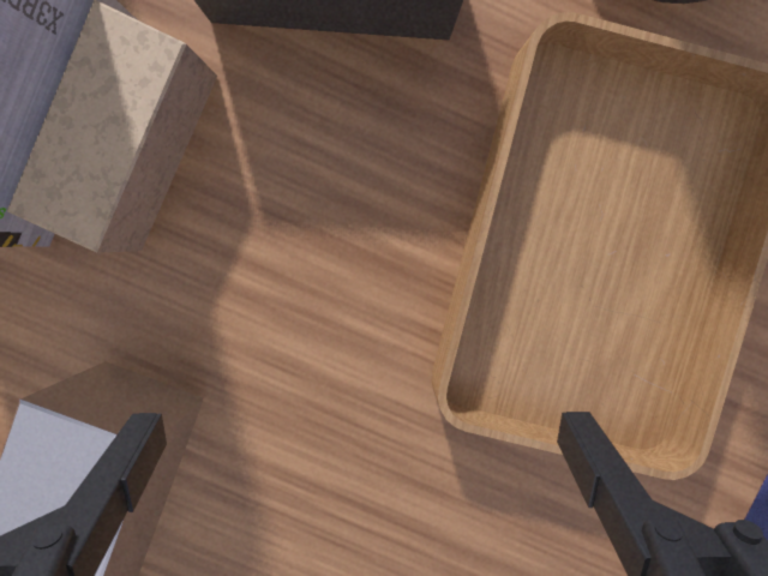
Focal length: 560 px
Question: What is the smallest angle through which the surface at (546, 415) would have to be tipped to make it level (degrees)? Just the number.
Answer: 0

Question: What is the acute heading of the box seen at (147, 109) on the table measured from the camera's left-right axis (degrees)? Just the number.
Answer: 65

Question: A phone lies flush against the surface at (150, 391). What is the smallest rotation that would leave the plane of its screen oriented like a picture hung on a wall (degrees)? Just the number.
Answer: 0

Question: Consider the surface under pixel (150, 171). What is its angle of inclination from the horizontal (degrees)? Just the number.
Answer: 90

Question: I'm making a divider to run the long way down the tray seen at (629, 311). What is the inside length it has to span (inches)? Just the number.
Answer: 5

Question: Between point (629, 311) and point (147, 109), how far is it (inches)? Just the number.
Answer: 7

